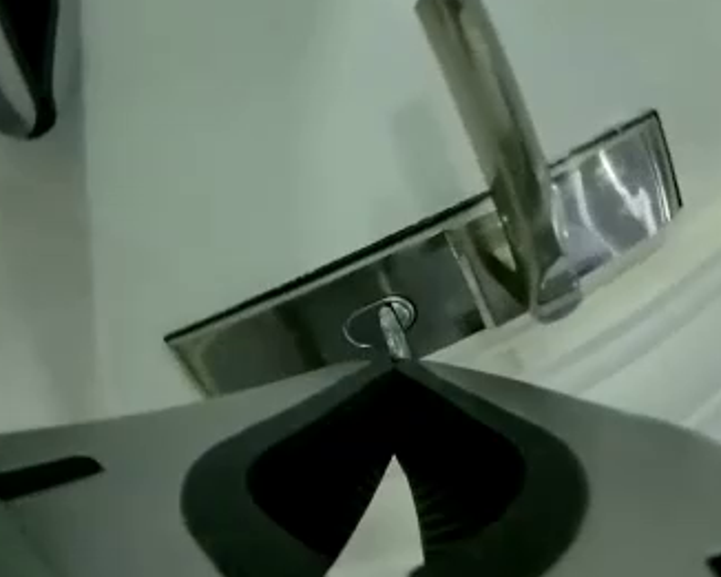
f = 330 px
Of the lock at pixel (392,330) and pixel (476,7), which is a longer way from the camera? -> The lock at pixel (392,330).
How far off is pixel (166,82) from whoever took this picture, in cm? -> 14.7 cm.
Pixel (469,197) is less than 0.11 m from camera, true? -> No.
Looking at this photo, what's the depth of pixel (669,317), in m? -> 0.155 m.
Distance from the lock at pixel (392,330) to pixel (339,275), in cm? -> 4.1 cm.
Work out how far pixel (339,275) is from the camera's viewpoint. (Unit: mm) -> 176 mm.
